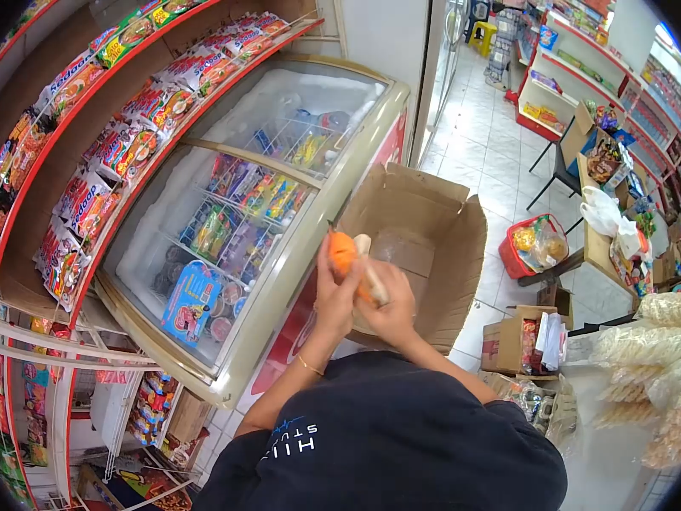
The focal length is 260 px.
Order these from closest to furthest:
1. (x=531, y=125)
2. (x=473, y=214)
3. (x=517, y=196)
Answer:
(x=473, y=214) → (x=517, y=196) → (x=531, y=125)

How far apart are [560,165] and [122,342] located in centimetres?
241.5

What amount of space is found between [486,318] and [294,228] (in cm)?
120.8

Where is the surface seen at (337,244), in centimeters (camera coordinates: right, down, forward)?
(-0.4, -1.4, 35.4)

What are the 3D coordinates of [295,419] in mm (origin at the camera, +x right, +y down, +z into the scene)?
(-45, 166, 225)

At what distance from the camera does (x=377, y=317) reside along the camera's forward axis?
355 millimetres

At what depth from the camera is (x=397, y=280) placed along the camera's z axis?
375 millimetres

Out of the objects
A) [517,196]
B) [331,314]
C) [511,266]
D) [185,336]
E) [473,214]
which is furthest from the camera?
[517,196]

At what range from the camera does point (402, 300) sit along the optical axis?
14.26 inches

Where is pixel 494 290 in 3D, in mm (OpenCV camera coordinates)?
(888, 198, 1308)

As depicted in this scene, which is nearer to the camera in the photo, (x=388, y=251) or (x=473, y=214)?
(x=473, y=214)

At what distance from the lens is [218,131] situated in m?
0.833

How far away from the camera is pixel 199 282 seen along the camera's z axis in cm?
56.0

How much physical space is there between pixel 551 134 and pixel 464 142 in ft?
3.480

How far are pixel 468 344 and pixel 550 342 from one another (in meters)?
0.484

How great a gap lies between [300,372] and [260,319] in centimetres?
22.3

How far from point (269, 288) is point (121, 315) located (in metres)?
0.428

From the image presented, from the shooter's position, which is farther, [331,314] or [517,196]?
[517,196]

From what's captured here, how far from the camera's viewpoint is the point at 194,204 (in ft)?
2.878

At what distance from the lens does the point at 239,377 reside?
0.499 meters

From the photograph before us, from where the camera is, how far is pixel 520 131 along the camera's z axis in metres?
1.758

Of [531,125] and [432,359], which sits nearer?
[432,359]

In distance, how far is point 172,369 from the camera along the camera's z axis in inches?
19.54
